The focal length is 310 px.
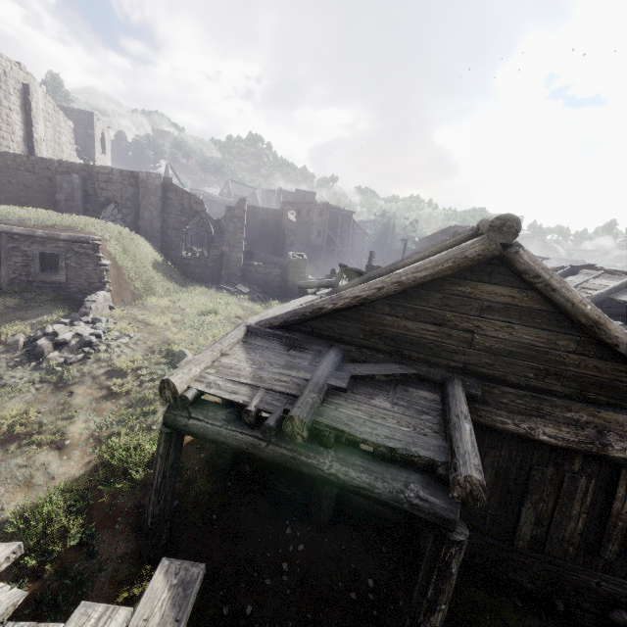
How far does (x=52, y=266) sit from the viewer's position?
16688 mm

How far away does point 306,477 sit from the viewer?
272 inches

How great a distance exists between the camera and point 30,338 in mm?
10656

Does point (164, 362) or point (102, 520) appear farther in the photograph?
point (164, 362)

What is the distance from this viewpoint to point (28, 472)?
6957mm

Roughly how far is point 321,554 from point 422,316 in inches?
199

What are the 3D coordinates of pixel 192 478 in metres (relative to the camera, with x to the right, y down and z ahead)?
(-2.80, 3.82, 7.26)

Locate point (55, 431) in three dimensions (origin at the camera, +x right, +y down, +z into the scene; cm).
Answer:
(-656, 300, 797)

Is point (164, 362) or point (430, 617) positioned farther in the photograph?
point (164, 362)

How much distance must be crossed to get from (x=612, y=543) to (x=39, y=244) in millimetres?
19161

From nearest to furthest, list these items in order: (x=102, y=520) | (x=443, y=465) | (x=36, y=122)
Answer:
(x=443, y=465), (x=102, y=520), (x=36, y=122)

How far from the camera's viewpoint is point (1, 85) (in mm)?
19719

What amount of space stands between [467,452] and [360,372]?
214cm

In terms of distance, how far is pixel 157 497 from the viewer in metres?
5.42

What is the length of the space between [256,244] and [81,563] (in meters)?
38.1

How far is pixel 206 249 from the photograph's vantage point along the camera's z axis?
35.4 meters

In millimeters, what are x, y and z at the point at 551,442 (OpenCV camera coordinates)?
(4014, 2177, 5297)

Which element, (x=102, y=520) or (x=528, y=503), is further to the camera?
(x=102, y=520)

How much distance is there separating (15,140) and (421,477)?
30.8 m

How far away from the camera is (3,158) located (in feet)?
60.7

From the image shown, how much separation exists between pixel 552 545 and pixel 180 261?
22568 millimetres

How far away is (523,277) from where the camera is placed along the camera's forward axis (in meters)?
4.96

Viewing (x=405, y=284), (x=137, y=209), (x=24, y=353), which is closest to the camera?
(x=405, y=284)
